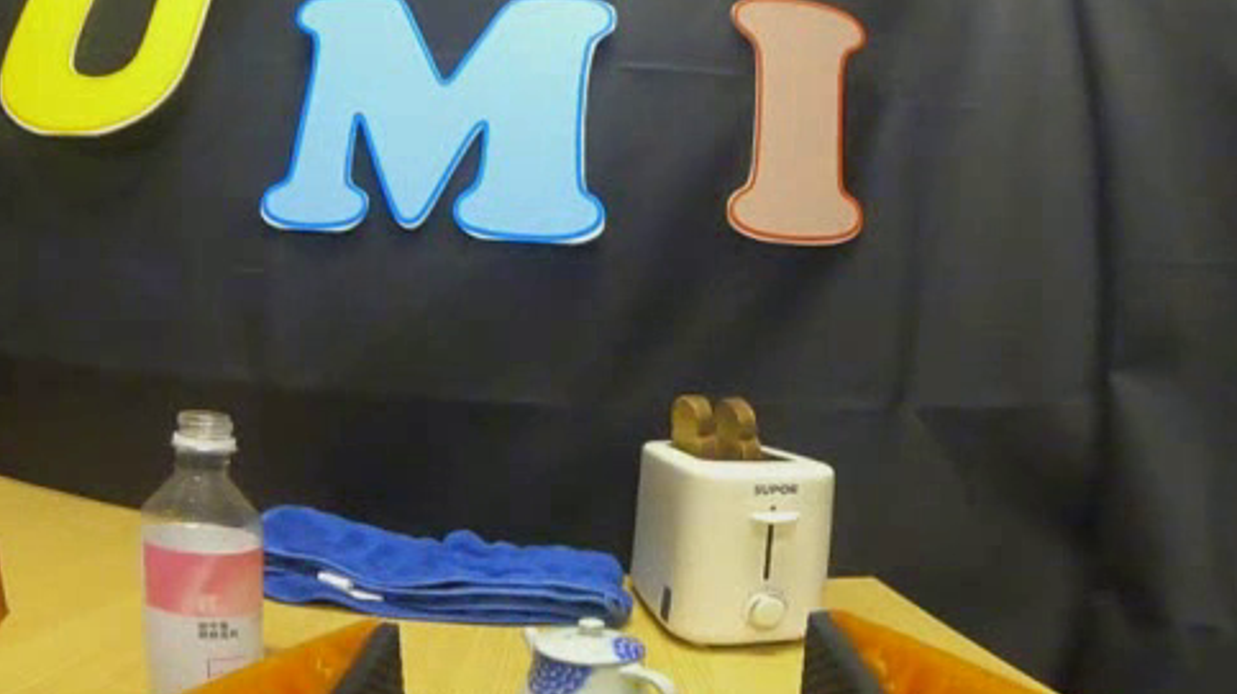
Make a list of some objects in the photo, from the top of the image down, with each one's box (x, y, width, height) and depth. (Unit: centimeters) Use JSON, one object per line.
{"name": "white toaster", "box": [630, 440, 205, 205], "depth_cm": 56.0}
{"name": "blue towel", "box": [261, 504, 369, 121], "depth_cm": 61.5}

